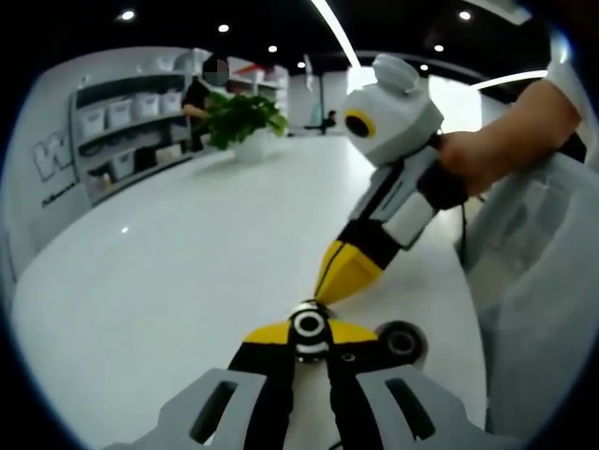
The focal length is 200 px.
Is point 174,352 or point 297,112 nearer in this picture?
point 174,352

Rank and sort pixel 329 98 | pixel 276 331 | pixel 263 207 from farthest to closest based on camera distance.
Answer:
pixel 329 98, pixel 263 207, pixel 276 331

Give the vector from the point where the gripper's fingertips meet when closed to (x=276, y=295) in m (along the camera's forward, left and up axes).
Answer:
(0.053, 0.029, 0.001)

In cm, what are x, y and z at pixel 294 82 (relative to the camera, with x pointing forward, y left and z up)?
(399.2, 27.6, 372.3)

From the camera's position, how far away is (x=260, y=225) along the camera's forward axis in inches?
11.06

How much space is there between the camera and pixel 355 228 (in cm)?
15.5

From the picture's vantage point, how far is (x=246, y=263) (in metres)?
0.21

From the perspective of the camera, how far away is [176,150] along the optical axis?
1908mm

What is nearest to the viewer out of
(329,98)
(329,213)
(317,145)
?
(329,213)

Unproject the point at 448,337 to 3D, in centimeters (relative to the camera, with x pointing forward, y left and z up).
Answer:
(11.1, -11.5, -8.6)

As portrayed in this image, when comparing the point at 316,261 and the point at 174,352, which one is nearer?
the point at 174,352

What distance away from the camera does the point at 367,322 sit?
0.14m

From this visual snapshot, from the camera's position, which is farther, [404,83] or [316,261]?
[316,261]

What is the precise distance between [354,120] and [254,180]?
0.39 m

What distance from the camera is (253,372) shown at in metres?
0.06

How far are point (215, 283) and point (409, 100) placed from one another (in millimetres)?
231

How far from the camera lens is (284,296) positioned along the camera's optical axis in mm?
167

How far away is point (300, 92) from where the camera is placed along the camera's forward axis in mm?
4077

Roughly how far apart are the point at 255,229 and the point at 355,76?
532.5 centimetres

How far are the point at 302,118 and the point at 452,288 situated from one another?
16.566 feet

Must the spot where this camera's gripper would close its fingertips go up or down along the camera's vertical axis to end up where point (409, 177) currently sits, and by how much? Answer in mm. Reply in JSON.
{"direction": "up", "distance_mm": 93}

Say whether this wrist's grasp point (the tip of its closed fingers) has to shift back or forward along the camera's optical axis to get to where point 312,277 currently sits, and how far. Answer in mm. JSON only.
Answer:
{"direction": "forward", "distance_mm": 73}

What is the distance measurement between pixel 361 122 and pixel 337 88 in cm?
527.7

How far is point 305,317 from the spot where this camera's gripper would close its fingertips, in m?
0.01

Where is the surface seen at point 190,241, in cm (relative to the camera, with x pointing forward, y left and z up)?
(25.0, 16.3, -1.5)

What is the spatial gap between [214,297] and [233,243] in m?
0.09

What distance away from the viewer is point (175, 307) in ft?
0.49
